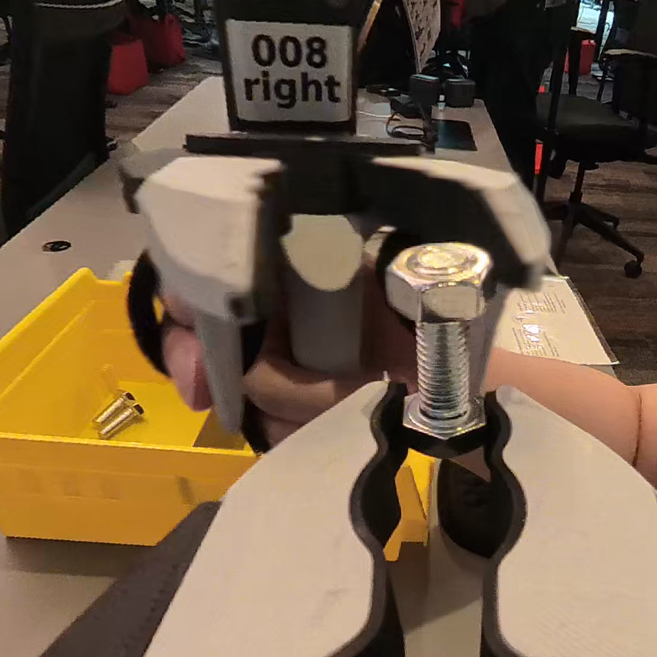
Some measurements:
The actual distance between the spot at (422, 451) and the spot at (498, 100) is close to 2291 millimeters.
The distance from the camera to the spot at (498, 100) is 2188 millimeters.
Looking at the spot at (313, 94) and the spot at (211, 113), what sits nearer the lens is the spot at (313, 94).
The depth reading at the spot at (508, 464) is 95 millimeters.
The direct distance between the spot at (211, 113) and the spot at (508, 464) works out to 1606 millimeters.
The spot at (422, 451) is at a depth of 117 millimeters.
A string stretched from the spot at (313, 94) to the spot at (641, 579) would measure 200 millimeters.
